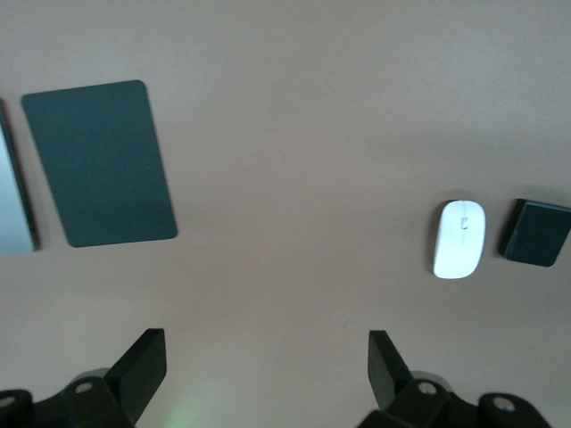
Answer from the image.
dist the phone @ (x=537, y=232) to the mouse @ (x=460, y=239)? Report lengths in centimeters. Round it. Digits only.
11
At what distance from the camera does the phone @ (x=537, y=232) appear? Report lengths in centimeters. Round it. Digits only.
45
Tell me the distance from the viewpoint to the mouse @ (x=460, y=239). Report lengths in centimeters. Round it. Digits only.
44
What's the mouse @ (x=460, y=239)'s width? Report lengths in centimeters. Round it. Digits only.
6
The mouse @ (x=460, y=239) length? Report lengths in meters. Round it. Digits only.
0.11
